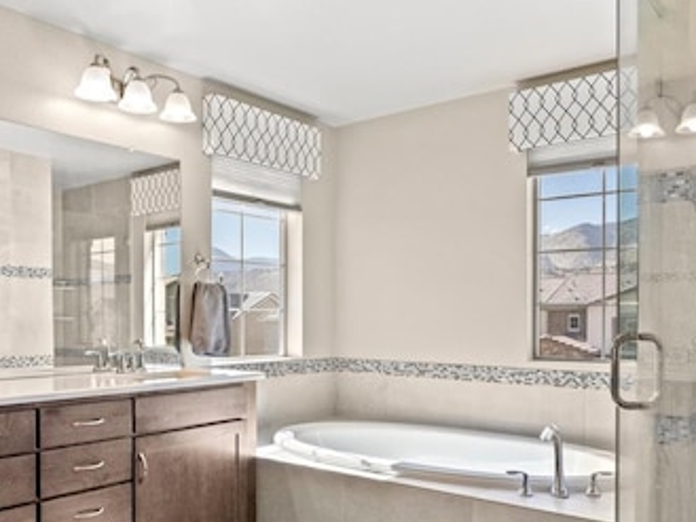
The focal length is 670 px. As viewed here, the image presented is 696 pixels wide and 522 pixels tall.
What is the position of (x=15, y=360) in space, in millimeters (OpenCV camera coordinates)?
(-1393, 418, 2762)

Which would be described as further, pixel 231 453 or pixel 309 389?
pixel 309 389

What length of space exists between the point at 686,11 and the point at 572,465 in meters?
1.95

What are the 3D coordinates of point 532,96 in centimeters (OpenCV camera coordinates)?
(93, -83, 345)

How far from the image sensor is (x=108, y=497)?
243 cm

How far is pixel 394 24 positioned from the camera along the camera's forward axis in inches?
114

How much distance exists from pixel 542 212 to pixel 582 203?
21 cm

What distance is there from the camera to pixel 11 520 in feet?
7.06

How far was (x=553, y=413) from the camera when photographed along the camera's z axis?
11.0 feet

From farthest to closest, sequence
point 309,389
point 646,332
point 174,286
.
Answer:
point 309,389 → point 174,286 → point 646,332

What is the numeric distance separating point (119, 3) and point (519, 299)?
235 centimetres

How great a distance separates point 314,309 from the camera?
419cm

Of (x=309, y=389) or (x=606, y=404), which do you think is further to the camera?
(x=309, y=389)

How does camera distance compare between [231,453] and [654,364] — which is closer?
[654,364]

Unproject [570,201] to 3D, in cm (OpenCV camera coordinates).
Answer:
(114, -30, 348)

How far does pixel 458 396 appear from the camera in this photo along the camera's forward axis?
12.1 ft

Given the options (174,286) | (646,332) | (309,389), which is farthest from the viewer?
(309,389)

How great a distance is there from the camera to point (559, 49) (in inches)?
125

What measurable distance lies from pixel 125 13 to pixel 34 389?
1.55m

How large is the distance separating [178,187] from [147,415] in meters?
1.24

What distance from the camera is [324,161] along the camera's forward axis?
14.2 feet

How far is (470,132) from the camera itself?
12.4 ft

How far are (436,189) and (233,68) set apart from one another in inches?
51.6
